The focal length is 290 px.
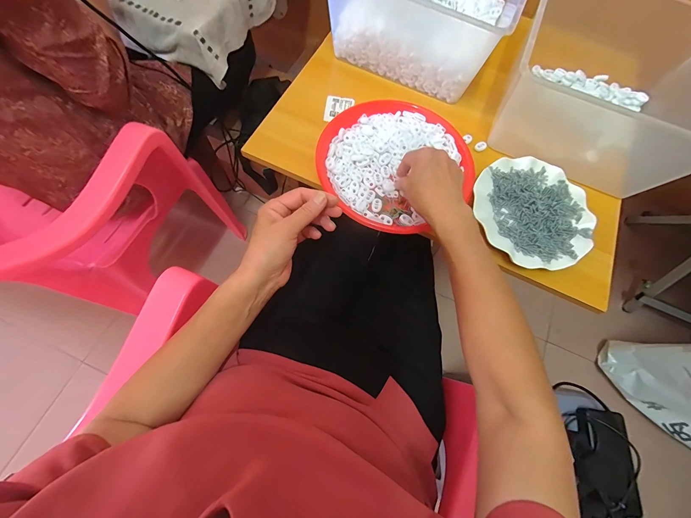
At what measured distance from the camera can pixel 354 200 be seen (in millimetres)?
438

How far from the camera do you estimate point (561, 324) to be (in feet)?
2.831

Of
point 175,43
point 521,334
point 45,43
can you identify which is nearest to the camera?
point 521,334

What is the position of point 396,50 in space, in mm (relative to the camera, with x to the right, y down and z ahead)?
(84, -342, 481)

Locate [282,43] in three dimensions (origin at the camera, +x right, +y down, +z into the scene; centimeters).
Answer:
(-21.9, -75.0, 102.0)

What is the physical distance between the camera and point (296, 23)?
98.9cm

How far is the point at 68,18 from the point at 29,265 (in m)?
0.307

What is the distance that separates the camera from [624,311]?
902 millimetres

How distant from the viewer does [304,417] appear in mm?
279

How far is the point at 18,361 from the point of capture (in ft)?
3.464

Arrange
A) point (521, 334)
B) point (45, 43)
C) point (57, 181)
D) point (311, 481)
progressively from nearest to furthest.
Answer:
point (311, 481)
point (521, 334)
point (45, 43)
point (57, 181)

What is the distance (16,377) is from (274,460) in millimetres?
1437

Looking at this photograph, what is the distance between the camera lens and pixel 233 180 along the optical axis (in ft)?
2.703

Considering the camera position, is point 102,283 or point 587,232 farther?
point 102,283

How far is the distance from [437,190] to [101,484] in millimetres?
388

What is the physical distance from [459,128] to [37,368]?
160.3 centimetres

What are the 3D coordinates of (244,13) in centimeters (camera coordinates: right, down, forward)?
(-21.7, -52.8, 63.0)

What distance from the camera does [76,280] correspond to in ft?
1.896

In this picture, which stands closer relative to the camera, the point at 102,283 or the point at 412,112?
the point at 412,112

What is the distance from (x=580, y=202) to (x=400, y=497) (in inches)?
18.52

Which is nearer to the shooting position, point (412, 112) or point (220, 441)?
point (220, 441)

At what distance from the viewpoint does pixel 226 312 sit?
0.309 meters

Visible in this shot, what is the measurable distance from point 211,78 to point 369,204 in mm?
462
